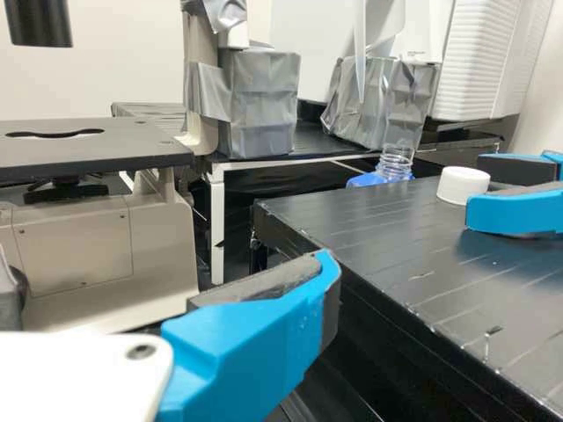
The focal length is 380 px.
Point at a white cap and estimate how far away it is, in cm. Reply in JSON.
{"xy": [460, 182], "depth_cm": 33.8}
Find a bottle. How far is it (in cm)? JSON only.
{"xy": [396, 160], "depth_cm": 41.4}
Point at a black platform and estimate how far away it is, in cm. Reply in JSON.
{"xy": [452, 311], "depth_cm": 18.9}
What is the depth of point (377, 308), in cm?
20.4
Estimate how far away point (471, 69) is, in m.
0.517
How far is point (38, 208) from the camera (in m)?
0.344
